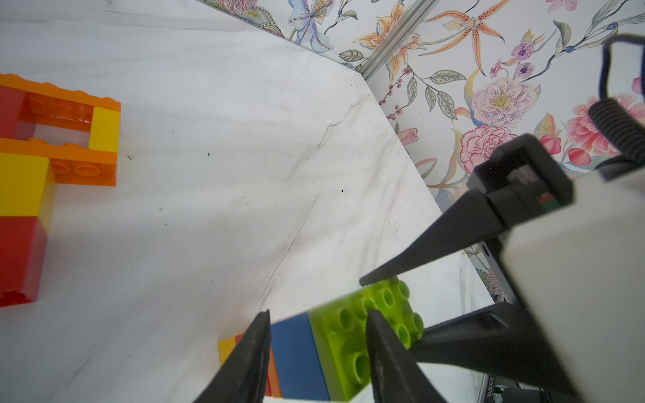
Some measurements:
fingertip-to-blue brick located at (293, 351) displacement - left 1.2 cm, down 1.6 cm and back 0.1 cm
